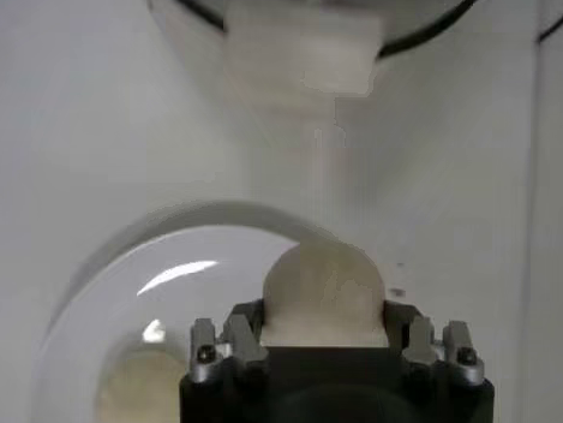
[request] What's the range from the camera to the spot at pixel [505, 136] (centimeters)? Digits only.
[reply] 44
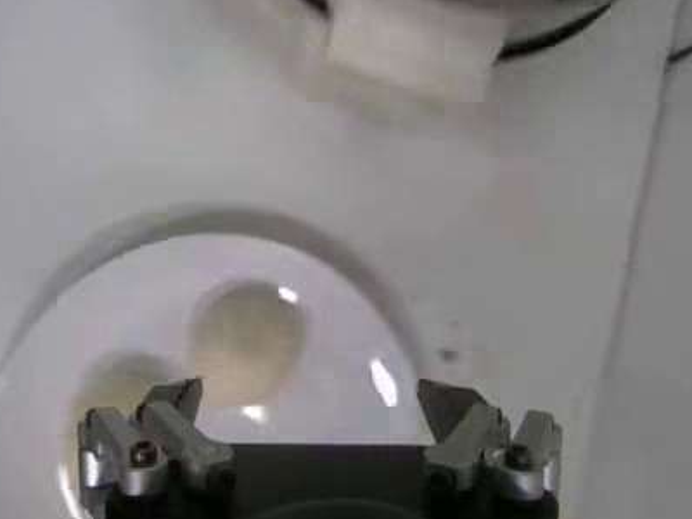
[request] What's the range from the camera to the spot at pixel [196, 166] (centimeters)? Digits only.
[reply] 43
